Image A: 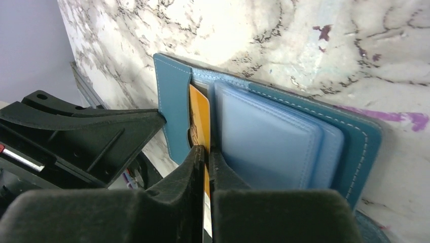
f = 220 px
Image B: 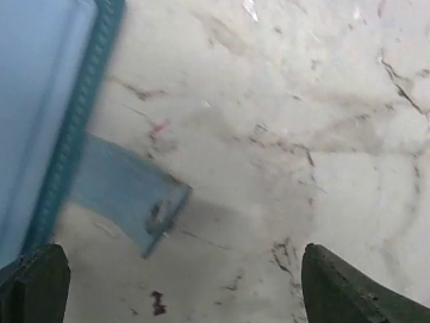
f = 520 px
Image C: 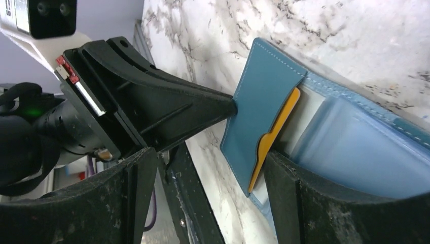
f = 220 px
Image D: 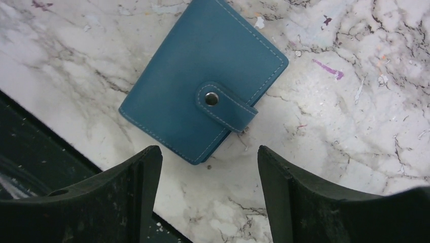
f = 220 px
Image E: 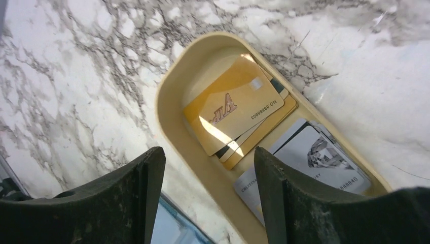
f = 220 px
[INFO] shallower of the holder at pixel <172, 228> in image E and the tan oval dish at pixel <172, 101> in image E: tan oval dish
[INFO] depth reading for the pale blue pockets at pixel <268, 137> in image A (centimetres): 9.7
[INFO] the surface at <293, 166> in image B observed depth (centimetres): 17.4
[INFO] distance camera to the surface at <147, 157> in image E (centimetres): 11.8
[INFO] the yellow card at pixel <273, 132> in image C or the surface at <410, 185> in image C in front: surface at <410, 185> in image C
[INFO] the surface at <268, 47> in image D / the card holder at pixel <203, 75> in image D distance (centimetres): 4.7
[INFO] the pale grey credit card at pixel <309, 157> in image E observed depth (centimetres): 16.6
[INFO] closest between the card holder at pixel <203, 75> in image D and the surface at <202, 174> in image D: card holder at pixel <203, 75> in image D
